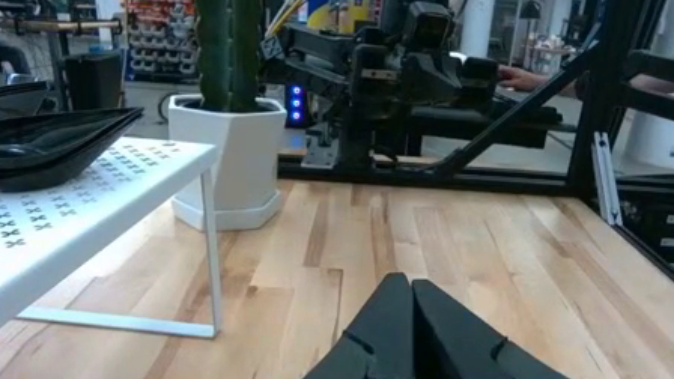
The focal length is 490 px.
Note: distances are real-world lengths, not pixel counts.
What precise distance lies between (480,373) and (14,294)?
14.9 cm

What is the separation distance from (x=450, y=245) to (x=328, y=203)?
0.135 m

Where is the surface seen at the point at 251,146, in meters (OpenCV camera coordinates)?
(-0.078, -0.039, 0.461)

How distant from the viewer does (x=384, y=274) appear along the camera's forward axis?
386 mm

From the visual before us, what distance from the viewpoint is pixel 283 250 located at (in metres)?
0.420

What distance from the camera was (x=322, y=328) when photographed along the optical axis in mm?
323

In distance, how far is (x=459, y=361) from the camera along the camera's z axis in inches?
2.61

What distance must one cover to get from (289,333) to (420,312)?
25.0cm

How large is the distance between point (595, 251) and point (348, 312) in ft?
0.793

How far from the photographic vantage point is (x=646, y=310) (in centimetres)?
34.4

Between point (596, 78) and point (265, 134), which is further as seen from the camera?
point (596, 78)

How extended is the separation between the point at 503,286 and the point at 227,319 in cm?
20.9

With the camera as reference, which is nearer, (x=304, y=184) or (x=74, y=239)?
(x=74, y=239)

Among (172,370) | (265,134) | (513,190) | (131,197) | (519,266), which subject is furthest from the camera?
(513,190)

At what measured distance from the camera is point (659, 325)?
0.327 meters

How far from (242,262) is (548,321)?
0.241 metres

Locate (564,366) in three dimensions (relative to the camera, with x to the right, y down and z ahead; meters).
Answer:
(0.146, 0.113, 0.296)

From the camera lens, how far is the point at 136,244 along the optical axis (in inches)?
16.82

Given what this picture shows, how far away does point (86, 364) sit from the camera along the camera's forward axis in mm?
301

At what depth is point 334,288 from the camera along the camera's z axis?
0.371 metres

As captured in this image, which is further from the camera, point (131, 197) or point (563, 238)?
point (563, 238)

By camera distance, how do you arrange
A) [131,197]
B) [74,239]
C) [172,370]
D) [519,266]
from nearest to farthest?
[74,239], [131,197], [172,370], [519,266]

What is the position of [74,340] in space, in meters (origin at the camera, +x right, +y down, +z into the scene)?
(-0.169, 0.098, 0.321)
